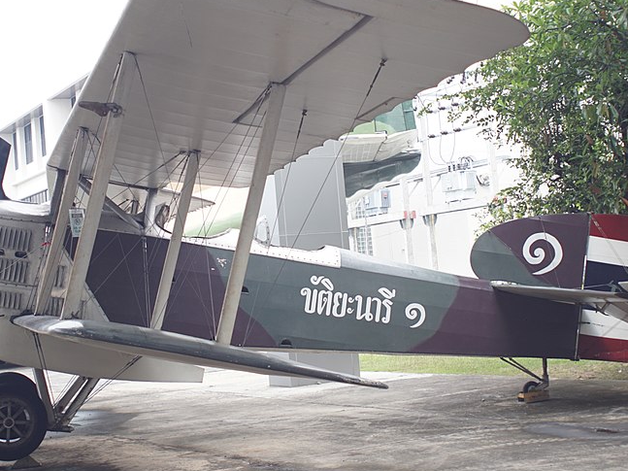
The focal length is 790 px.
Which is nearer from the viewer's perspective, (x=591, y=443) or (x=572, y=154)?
(x=591, y=443)

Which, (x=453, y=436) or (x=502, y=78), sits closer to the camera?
(x=453, y=436)

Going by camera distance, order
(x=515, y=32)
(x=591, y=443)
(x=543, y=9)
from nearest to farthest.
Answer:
1. (x=515, y=32)
2. (x=591, y=443)
3. (x=543, y=9)

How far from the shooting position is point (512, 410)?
8.51 m

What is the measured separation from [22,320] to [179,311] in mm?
1599

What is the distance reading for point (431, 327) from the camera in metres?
8.37

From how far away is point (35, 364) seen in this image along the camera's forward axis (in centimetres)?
683

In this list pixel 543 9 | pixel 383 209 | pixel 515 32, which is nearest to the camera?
pixel 515 32

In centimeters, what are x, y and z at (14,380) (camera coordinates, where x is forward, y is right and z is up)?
(662, -255, -123)

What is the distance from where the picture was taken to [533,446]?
255 inches

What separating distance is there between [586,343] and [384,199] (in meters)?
26.3

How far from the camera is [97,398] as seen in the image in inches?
486

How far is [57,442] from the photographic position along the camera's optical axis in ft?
27.0

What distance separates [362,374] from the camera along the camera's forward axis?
13.4 m

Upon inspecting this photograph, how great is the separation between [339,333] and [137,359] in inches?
81.0

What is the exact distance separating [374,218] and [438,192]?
153 inches

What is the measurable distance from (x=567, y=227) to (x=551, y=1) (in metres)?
3.13

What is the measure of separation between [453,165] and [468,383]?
1889 centimetres

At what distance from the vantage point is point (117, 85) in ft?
17.6

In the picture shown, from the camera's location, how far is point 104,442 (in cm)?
812

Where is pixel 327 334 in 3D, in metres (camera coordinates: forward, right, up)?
(7.99, 0.13, -1.00)

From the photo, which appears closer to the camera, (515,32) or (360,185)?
(515,32)

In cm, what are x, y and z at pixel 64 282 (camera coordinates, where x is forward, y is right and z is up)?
(688, -220, -41)
